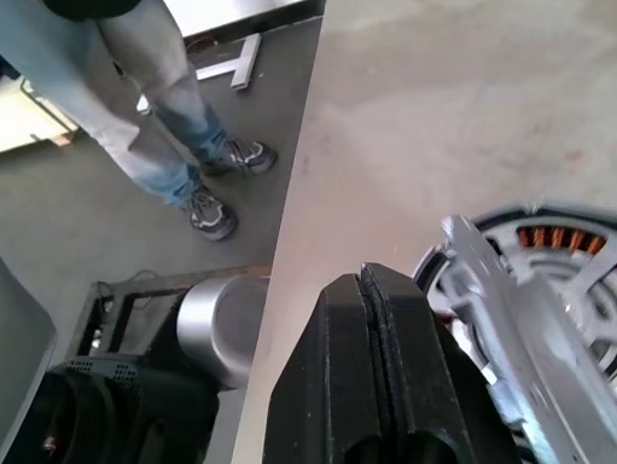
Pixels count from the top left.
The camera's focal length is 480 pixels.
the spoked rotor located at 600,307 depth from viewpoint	15.4cm
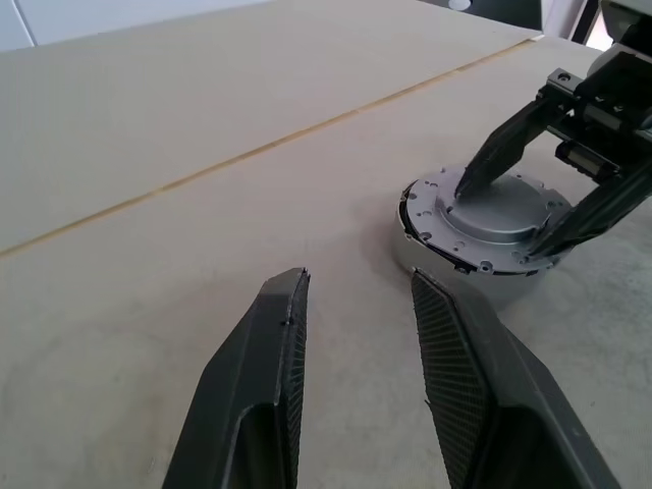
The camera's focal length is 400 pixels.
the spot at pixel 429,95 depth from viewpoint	41.1cm
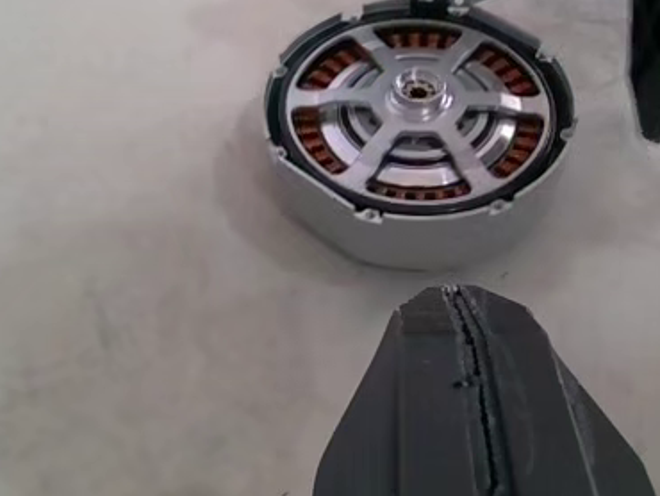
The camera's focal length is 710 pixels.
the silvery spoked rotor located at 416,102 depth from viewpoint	20.3cm
